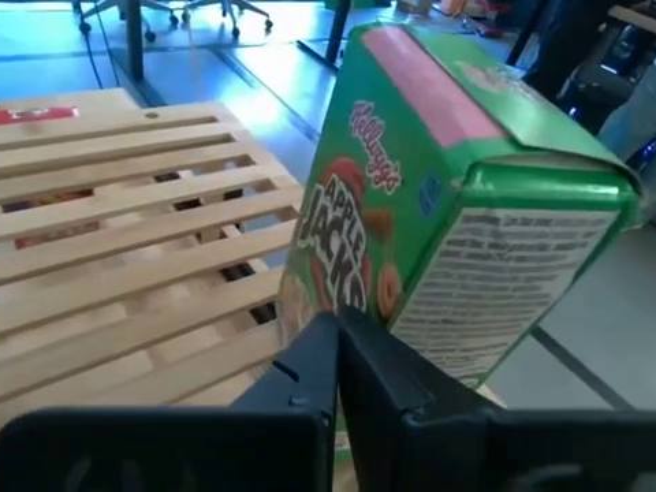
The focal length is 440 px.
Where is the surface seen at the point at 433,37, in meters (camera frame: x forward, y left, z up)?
(0.112, -0.026, 0.052)

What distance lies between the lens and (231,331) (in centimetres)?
19.8

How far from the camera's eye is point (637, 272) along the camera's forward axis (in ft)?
7.191

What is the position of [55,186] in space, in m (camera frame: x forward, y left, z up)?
(0.223, 0.144, 0.031)

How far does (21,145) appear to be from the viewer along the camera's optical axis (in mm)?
245

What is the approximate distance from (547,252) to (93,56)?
8.053 feet

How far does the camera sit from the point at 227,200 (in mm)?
274

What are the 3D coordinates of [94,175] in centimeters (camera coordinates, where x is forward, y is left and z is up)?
(23.7, 13.0, 3.9)

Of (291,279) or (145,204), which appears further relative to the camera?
(145,204)

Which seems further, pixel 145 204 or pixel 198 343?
pixel 145 204

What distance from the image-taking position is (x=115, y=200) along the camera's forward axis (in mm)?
227

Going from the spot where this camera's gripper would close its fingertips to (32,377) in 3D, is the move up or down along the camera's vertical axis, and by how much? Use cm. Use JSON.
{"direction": "down", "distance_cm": 3.0}

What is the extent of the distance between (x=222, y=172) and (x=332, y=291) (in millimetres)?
167

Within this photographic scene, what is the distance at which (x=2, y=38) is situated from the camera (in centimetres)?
197.5

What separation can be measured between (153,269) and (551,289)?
164 millimetres

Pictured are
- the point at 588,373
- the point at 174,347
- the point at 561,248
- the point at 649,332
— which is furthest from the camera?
the point at 649,332

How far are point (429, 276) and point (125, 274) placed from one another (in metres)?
0.153

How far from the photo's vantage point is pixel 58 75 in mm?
1844

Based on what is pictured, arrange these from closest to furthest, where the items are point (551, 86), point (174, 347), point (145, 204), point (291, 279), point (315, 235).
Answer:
point (315, 235) → point (291, 279) → point (174, 347) → point (145, 204) → point (551, 86)

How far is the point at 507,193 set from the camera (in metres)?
0.081

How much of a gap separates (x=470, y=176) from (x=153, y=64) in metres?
2.402

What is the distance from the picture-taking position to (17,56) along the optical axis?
1.892 metres

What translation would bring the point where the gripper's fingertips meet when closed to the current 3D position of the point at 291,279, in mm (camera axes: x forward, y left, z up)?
(52, 16, 6)

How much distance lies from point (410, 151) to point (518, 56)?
3573 mm

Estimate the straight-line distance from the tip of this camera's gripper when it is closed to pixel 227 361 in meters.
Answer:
0.084

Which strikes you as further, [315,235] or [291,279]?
[291,279]

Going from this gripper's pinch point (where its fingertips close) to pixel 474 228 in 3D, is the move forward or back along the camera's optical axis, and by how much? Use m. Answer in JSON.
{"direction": "back", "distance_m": 0.025}
